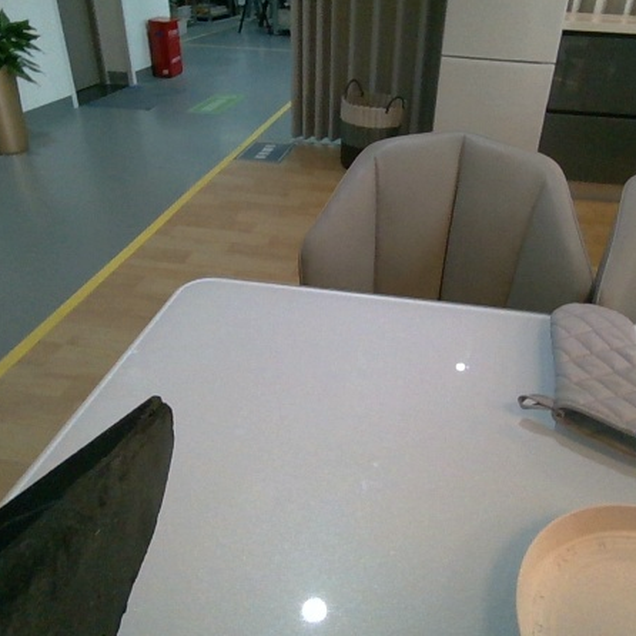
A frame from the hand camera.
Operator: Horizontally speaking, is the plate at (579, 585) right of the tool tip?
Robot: yes
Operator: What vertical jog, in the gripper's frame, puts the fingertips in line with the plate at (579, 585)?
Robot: 13.1 inches down
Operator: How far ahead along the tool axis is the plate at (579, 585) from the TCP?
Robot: 7.3 inches
